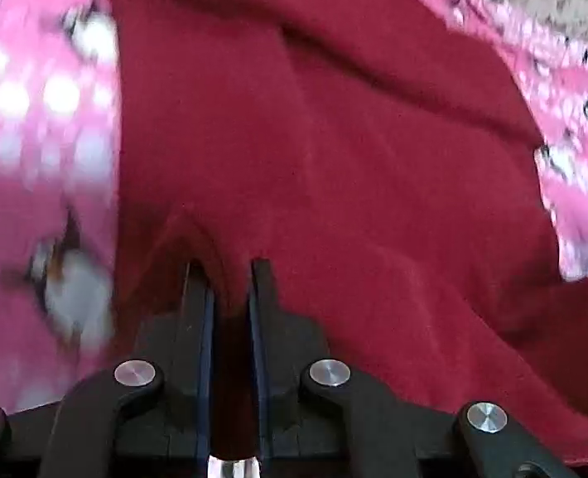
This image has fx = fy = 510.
depth diff the spot at pixel (137, 69) - the spot at pixel (2, 89) (m): 0.04
depth diff the spot at pixel (450, 137) - the spot at pixel (291, 446) (m): 0.28
depth diff the spot at pixel (144, 76) - the spot at pixel (21, 449) (m): 0.17
viewer distance to the spot at pixel (310, 398) (m): 0.08
